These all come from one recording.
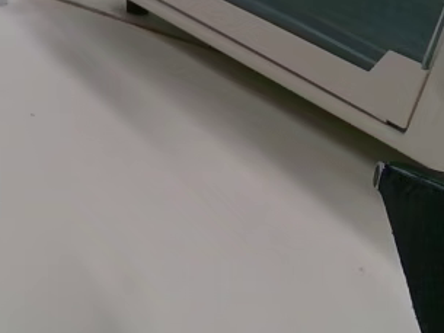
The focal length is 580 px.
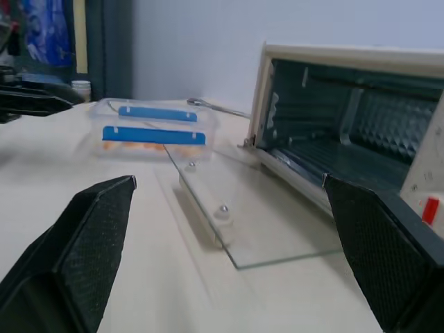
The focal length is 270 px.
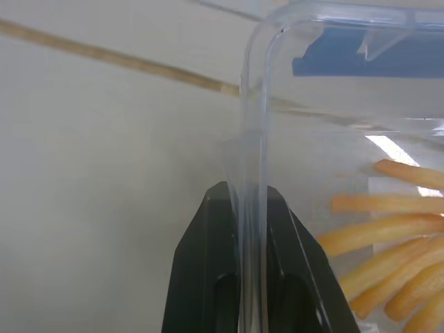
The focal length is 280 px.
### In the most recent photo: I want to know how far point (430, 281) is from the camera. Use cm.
11.7 cm

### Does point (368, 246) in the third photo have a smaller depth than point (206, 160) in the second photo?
yep

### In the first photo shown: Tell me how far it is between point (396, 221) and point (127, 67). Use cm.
25.7 cm

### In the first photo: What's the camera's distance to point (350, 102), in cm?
28.1 cm

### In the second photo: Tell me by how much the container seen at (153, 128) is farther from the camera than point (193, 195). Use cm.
8.4 cm

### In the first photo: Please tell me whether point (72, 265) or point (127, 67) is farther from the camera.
point (127, 67)

